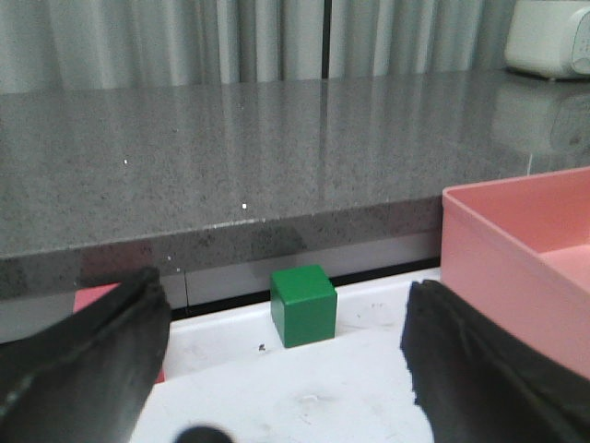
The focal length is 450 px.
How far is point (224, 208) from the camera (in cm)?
43.1
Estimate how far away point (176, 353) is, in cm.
39.0
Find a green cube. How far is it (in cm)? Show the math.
Pixel: (303, 305)
Edges: (297, 268), (311, 342)
Apparent size = sqrt((311 - 297)**2 + (342 - 268)**2) = 75 px
Real size ~ 6.6 cm
Distance = focal length * real size / apparent size = 450 * 6.6 / 75 = 39.6 cm
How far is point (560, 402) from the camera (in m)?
0.066
